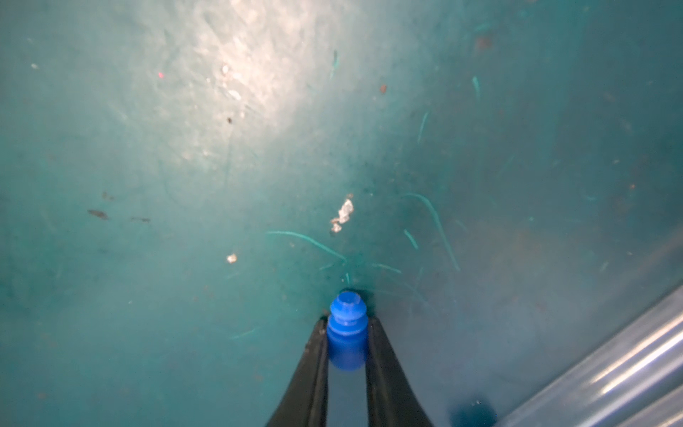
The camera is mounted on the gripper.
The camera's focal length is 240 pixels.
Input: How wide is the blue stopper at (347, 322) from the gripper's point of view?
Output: 0.6 inches
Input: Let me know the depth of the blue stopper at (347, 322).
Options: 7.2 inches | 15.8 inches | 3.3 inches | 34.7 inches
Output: 3.3 inches
